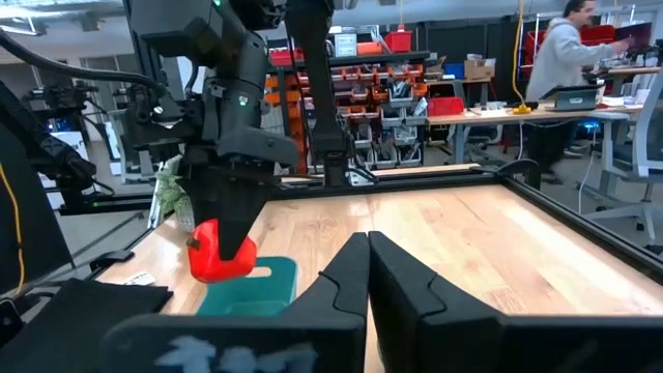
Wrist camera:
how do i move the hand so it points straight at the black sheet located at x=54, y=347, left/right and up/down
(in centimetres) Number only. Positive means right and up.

-28.7, -20.8

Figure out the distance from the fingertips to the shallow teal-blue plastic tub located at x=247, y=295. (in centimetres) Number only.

31.1

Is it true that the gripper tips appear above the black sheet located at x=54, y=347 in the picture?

yes

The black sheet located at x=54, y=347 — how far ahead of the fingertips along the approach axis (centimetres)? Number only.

15.6

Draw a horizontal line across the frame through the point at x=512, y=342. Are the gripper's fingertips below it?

no

